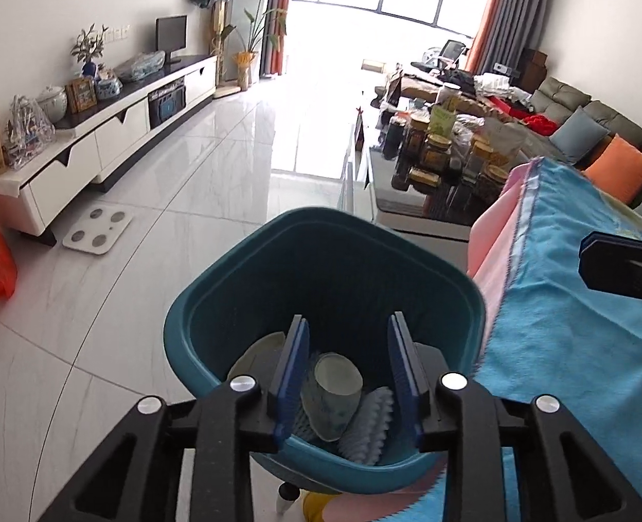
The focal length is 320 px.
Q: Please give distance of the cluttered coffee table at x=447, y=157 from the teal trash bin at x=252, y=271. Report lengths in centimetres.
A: roughly 90.7 centimetres
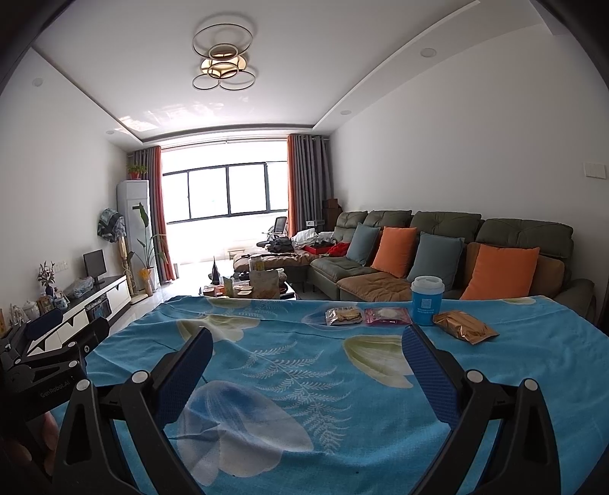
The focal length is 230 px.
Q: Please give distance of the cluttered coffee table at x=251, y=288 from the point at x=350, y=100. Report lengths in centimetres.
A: roughly 260.1 centimetres
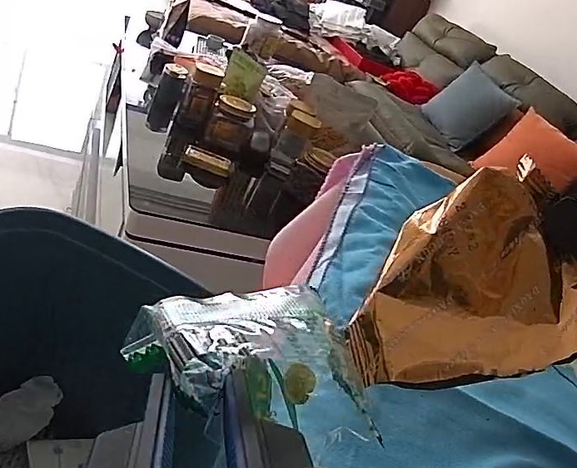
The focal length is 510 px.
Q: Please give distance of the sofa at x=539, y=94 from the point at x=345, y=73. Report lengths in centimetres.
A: roughly 97.4 centimetres
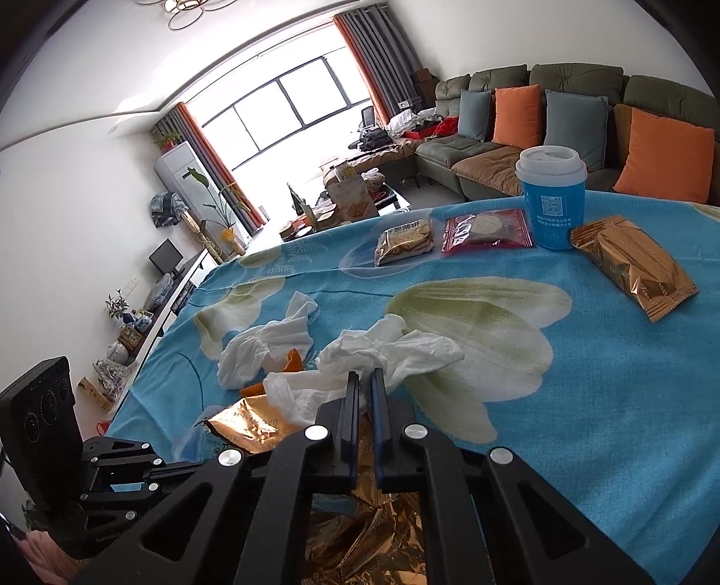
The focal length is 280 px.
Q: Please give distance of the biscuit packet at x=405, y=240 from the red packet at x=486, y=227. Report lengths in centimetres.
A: roughly 7.9 centimetres
